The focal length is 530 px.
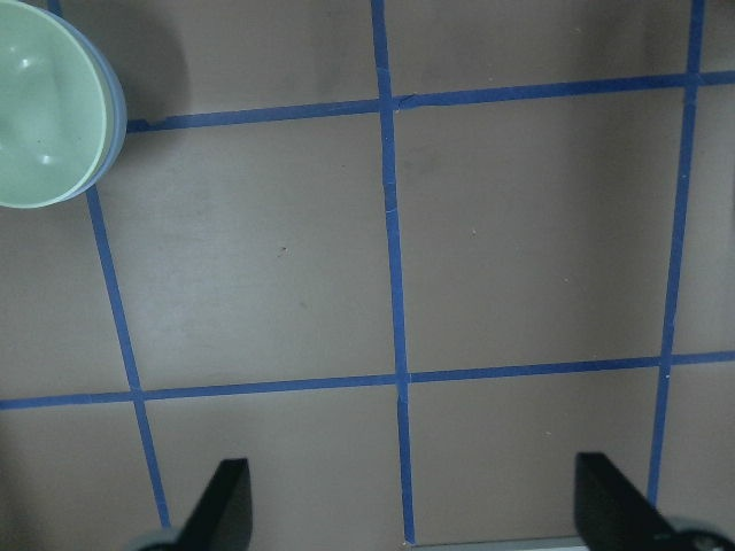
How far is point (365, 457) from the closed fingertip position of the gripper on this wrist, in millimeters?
370

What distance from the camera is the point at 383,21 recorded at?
0.400 m

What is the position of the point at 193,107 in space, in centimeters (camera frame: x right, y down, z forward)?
(-13.9, -13.3, 42.1)

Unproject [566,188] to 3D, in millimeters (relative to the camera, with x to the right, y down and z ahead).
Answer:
(159, -70, 432)

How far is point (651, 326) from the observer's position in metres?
0.468

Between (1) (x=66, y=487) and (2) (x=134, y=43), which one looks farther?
(1) (x=66, y=487)

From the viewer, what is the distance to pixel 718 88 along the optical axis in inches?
16.17

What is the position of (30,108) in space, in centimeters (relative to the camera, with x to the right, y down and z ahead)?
(-26.6, -13.1, 41.7)

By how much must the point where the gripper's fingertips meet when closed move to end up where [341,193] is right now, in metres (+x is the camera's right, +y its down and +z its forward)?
(-0.035, -0.125, 0.277)

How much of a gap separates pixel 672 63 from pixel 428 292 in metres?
0.258

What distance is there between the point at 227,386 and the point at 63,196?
0.212m

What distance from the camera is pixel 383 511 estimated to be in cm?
52.9

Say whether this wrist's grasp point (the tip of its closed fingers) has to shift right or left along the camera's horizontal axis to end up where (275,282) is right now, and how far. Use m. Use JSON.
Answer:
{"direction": "left", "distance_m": 0.094}

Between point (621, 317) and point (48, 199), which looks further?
point (621, 317)

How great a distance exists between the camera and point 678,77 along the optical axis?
16.08 inches

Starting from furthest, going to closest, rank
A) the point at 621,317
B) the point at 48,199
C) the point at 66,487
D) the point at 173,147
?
1. the point at 66,487
2. the point at 621,317
3. the point at 173,147
4. the point at 48,199

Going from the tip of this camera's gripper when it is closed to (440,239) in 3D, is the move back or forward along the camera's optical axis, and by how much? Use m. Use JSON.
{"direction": "forward", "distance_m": 0.287}

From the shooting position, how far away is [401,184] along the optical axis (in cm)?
43.4

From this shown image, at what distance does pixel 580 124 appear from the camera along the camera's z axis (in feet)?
1.372

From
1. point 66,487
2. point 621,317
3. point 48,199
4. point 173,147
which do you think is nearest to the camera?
point 48,199

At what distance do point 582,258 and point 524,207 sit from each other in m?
0.069

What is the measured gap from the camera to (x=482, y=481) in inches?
20.37

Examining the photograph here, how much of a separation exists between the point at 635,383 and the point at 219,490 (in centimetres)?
45.6

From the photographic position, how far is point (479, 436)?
1.650 feet

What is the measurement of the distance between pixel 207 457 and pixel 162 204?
0.244m

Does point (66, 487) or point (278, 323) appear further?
point (66, 487)

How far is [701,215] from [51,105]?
530 mm
